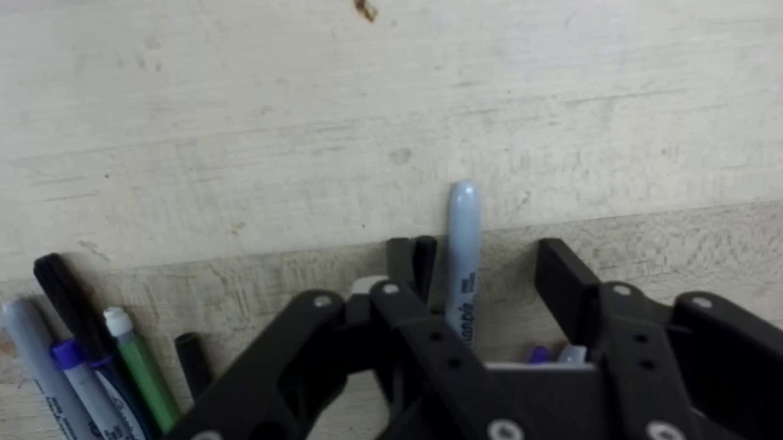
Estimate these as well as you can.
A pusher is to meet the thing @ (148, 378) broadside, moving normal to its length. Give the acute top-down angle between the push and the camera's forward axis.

74°

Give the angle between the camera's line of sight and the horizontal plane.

71°

